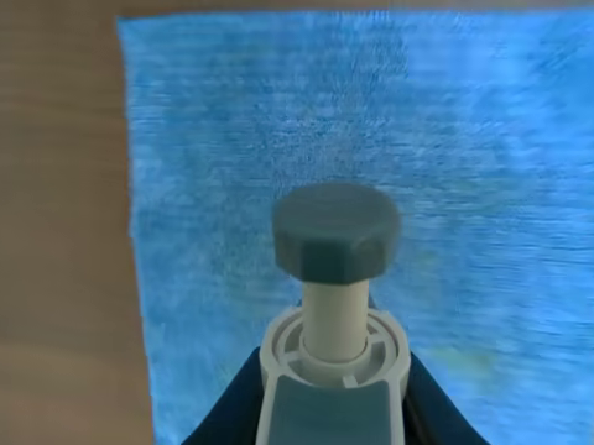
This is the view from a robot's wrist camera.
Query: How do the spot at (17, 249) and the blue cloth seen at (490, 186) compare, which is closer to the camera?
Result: blue cloth seen at (490, 186)
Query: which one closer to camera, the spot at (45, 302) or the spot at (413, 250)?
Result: spot at (413, 250)
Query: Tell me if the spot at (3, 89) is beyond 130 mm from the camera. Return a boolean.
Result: true
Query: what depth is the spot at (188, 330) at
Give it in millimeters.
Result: 279
